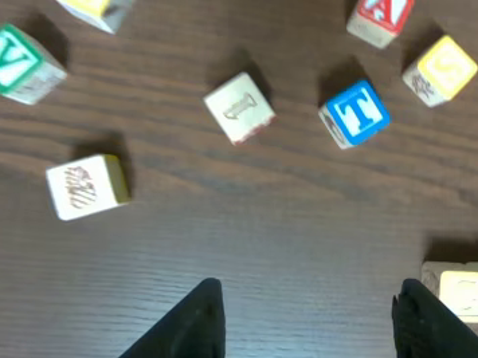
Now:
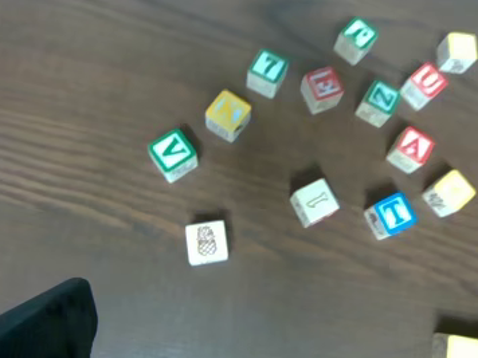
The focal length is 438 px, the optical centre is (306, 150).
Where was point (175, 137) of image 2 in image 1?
[7, 37]
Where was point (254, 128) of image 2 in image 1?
[144, 5]
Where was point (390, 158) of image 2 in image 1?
[351, 29]
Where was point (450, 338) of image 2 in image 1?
[443, 274]
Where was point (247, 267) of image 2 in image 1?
[158, 208]
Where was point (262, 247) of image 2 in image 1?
[176, 178]
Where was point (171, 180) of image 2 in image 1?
[27, 100]
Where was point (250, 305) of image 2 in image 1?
[169, 257]
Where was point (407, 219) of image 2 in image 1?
[377, 119]
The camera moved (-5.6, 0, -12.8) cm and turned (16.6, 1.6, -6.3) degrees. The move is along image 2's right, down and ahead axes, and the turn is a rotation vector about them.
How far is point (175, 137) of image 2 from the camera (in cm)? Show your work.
Match in image 1: (7, 37)
Lens distortion: small
Corrected for the turn = (7, 37) rotated by (-16.6, -1.6, 6.3) degrees = (9, 133)
Disparity in x = 9 − 175 = -166 px
Pixels from centre = 9 − 306 = -297 px
Depth = (focal length × move right − pixels from centre × move ahead) ÷ disparity = (438 × (-5.6) − (-297) × (-12.8)) ÷ (-166) = (-2452.8 − 3801.6) ÷ (-166) = -6254.4 ÷ (-166) = 37.7 cm
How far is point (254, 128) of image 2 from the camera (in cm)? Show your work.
Match in image 1: (144, 5)
Lens distortion: small
Corrected for the turn = (144, 5) rotated by (-16.6, -1.6, 6.3) degrees = (149, 119)
Disparity in x = 149 − 254 = -105 px
Pixels from centre = 149 − 306 = -157 px
Depth = (focal length × move right − pixels from centre × move ahead) ÷ disparity = (438 × (-5.6) − (-157) × (-12.8)) ÷ (-105) = (-2452.8 − 2009.6) ÷ (-105) = -4462.4 ÷ (-105) = 42.5 cm
